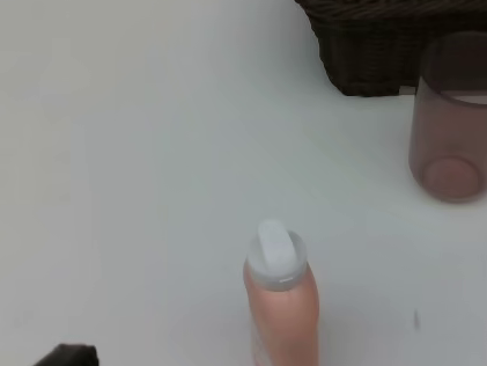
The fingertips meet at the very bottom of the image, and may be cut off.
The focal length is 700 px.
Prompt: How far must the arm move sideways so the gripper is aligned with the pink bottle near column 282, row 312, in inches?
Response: 0.4 inches left

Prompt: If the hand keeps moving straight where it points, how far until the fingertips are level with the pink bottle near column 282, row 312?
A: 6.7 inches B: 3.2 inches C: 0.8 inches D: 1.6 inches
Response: A

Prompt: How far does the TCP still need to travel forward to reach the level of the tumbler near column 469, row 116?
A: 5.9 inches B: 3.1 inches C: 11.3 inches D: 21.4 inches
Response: C

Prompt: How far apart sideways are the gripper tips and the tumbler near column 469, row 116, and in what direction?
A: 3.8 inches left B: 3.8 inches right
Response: B

